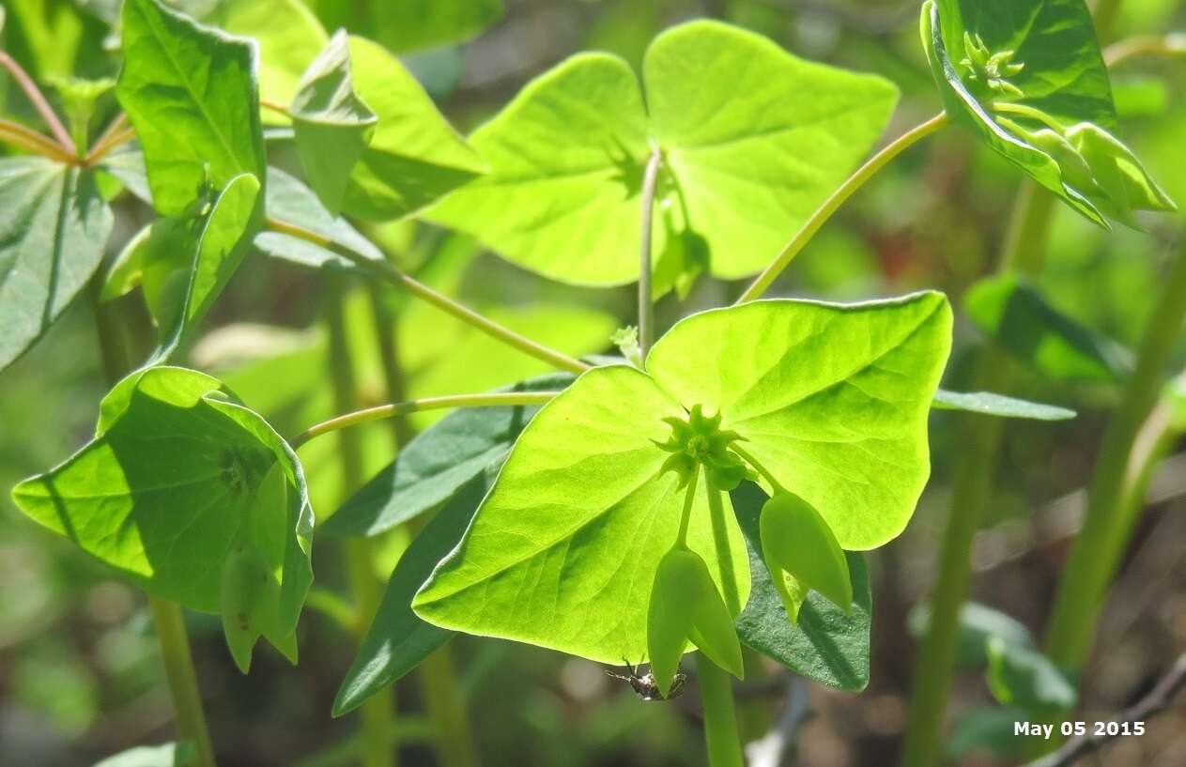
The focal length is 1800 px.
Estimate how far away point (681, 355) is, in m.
0.082
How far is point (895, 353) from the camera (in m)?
0.078
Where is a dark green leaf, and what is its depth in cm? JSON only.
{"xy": [183, 497], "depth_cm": 9.2}
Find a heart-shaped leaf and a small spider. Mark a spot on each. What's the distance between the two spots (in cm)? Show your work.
Heart-shaped leaf: at (700, 140), depth ≈ 10.8 cm
Small spider: at (649, 682), depth ≈ 9.1 cm
Difference in the image plane ≈ 3.0 cm
Depth difference = 10.8 - 9.1 = 1.7 cm
Straight-line distance = √(difference in the image plane² + depth difference²) = √(3.0² + 1.7²) = 3.4 cm
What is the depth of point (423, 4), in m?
0.126
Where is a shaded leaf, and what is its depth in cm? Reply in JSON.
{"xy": [817, 618], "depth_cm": 8.6}
